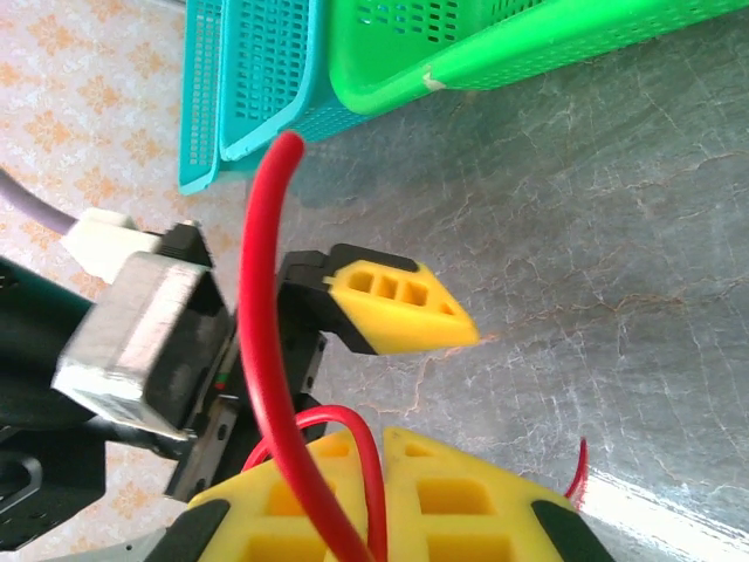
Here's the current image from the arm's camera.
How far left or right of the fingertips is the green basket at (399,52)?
right: 13mm
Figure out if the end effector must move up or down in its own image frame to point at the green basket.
up
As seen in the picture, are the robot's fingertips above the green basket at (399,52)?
no
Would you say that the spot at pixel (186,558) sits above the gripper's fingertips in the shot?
no
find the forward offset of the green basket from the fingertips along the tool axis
255mm
